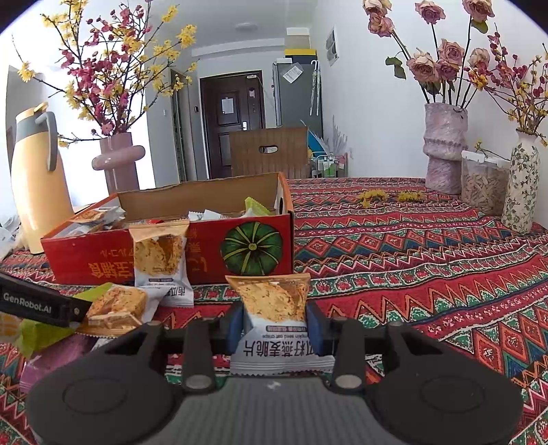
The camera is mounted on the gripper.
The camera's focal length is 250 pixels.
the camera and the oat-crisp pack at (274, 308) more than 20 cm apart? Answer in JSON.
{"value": false}
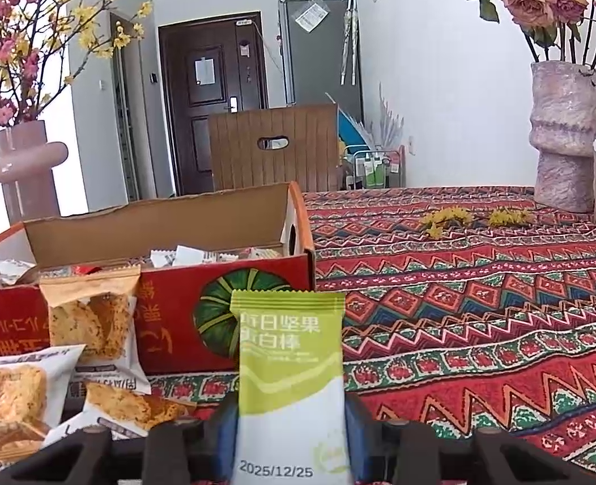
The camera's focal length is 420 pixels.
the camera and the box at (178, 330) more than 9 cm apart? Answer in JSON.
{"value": true}
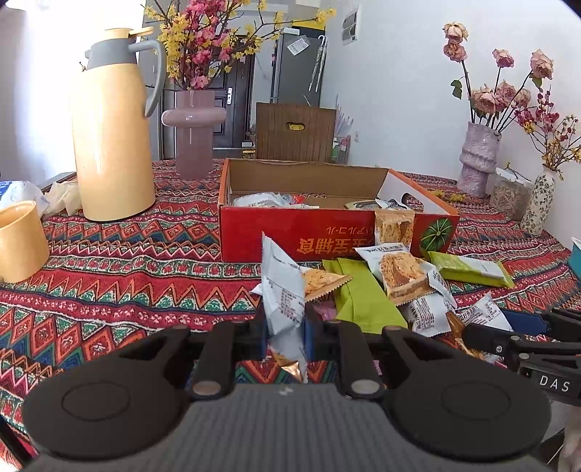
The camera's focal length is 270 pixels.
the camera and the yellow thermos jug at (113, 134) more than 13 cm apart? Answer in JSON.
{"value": true}
